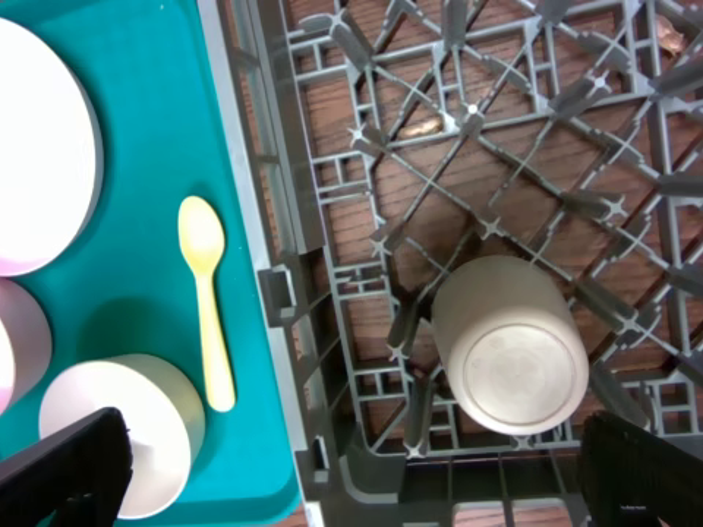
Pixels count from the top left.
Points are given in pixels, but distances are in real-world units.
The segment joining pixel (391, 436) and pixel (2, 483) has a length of 29 cm.
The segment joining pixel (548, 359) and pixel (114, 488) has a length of 16 cm.
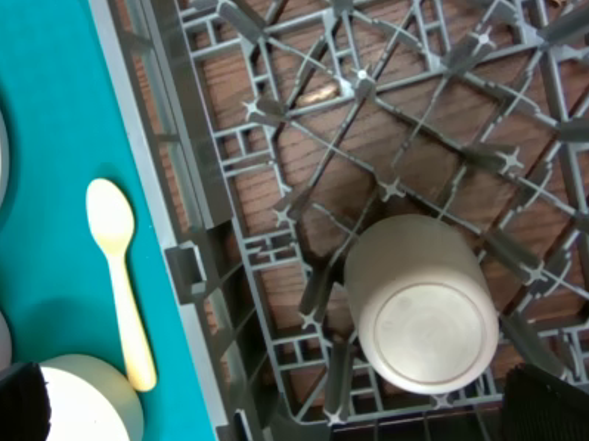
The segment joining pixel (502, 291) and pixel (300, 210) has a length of 15 cm.
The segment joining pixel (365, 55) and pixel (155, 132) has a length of 13 cm.
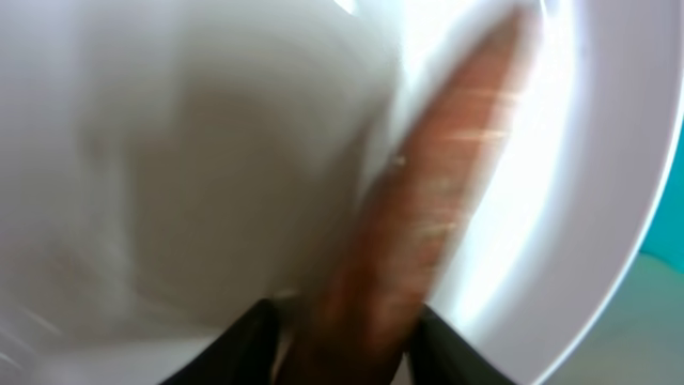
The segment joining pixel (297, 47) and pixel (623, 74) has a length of 7 cm.
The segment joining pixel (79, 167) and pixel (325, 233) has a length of 6 cm.
